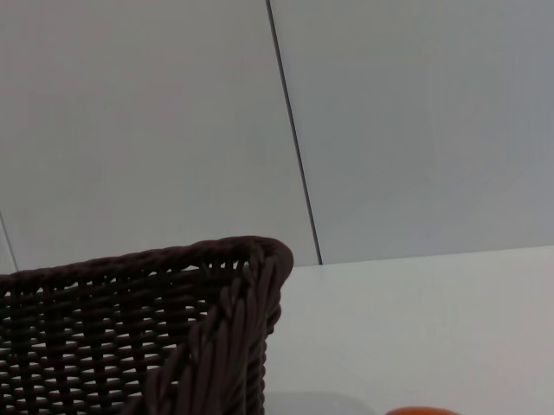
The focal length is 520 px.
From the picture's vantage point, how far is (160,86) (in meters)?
0.567

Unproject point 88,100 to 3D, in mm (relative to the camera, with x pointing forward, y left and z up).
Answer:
(598, 220, 123)

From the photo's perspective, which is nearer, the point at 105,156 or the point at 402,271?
the point at 402,271

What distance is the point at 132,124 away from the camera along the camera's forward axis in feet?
1.940

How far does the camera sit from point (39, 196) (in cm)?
66.3

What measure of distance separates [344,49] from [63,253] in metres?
0.441

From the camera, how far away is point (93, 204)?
2.111 feet

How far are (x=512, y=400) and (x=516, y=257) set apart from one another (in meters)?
0.204

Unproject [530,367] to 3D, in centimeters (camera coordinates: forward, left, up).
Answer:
(34.6, -16.2, -10.4)

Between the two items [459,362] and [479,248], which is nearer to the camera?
[459,362]

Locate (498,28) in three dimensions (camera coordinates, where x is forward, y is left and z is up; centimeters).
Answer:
(44.2, -18.0, 15.1)

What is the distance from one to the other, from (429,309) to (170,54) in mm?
362

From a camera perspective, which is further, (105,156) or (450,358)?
(105,156)

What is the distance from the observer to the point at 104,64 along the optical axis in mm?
579

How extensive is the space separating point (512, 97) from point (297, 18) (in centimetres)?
20.7

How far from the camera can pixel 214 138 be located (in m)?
0.566

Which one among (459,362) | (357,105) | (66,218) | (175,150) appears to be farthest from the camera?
(66,218)

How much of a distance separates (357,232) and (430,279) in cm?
9.3

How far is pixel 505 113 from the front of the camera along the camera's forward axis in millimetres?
464

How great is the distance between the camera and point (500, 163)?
480 mm

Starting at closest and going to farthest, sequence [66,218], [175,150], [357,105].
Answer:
[357,105], [175,150], [66,218]

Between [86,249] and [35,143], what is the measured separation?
0.143 meters

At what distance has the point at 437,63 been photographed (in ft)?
1.539
